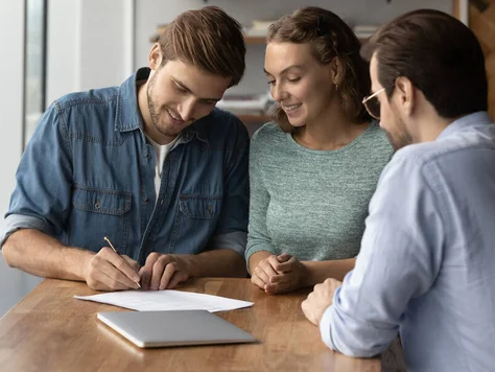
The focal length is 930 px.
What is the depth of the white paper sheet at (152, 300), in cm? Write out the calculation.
Endpoints: (80, 299), (251, 302)
Actual size ≈ 35.8 cm
Size in pixels = sqrt((251 - 80)^2 + (302 - 299)^2) = 171 px
Distance = focal length * actual size / size in pixels = 930 * 35.8 / 171 = 194.7 cm
